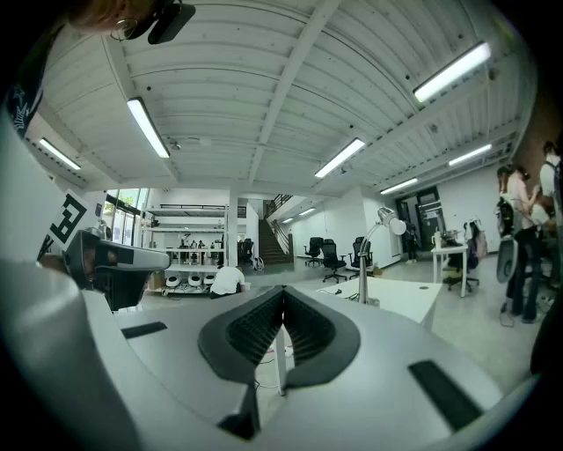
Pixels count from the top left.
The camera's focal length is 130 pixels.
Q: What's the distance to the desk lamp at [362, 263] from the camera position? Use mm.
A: The desk lamp at [362, 263] lies at roughly 512mm from the camera.
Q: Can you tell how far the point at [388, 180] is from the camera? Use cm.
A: The distance from the camera to the point at [388, 180] is 349.8cm.
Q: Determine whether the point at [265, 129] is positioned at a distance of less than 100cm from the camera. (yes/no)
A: No
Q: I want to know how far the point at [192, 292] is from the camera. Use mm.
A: The range from the camera to the point at [192, 292] is 2193mm.
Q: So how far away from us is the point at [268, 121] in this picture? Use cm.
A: The distance from the camera to the point at [268, 121] is 158.0cm.
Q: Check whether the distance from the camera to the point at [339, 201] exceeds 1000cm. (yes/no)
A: No
